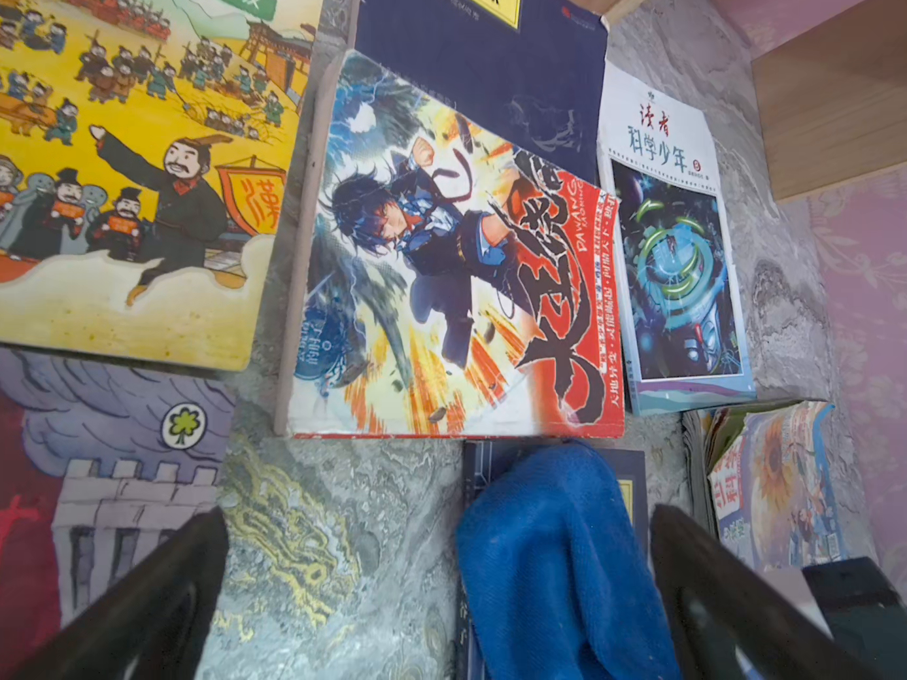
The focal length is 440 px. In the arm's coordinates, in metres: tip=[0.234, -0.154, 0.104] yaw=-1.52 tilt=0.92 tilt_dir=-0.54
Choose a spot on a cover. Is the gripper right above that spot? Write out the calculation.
Cover: pixel (458, 19)
Going straight down, the gripper lands at: (293, 475)
Error right in the picture ≈ 0.073 m
Error up in the picture ≈ 0.229 m
Picture right, in the arm's axes = (cos(yaw), sin(yaw)) = (cos(-1.52), sin(-1.52)) = (0.051, -0.999)
Picture up, in the arm's axes = (-sin(yaw), cos(yaw)) = (0.999, 0.051)
Move = error right × picture right + error up × picture up = 0.073 × (0.051, -0.999) + 0.229 × (0.999, 0.051) = (0.232, -0.061) m
New position = tip + move = (0.234, -0.154) + (0.232, -0.061) = (0.466, -0.215) m
Length of the move = √(0.232² + (-0.061)²) = 0.240 m
Lined up (within 0.02 m)? 0.240 ≥ 0.02, so no
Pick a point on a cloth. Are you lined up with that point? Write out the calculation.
Cloth: pixel (567, 612)
Going straight down, the gripper lands at: (293, 475)
Error right in the picture ≈ 0.111 m
Error up in the picture ≈ -0.057 m
Picture right, in the arm's axes = (cos(yaw), sin(yaw)) = (cos(-1.52), sin(-1.52)) = (0.051, -0.999)
Picture up, in the arm's axes = (-sin(yaw), cos(yaw)) = (0.999, 0.051)
Move = error right × picture right + error up × picture up = 0.111 × (0.051, -0.999) + (-0.057) × (0.999, 0.051) = (-0.051, -0.114) m
New position = tip + move = (0.234, -0.154) + (-0.051, -0.114) = (0.183, -0.268) m
Length of the move = √((-0.051)² + (-0.114)²) = 0.125 m
Lined up (within 0.02 m)? 0.125 ≥ 0.02, so no
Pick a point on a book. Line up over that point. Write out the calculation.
Book: pixel (454, 310)
Going straight down, the gripper lands at: (293, 475)
Error right in the picture ≈ 0.065 m
Error up in the picture ≈ 0.065 m
Picture right, in the arm's axes = (cos(yaw), sin(yaw)) = (cos(-1.52), sin(-1.52)) = (0.051, -0.999)
Picture up, in the arm's axes = (-sin(yaw), cos(yaw)) = (0.999, 0.051)
Move = error right × picture right + error up × picture up = 0.065 × (0.051, -0.999) + 0.065 × (0.999, 0.051) = (0.068, -0.062) m
New position = tip + move = (0.234, -0.154) + (0.068, -0.062) = (0.302, -0.216) m
Length of the move = √(0.068² + (-0.062)²) = 0.092 m
Lined up before the move (within 0.02 m)? 0.092 ≥ 0.02, so no
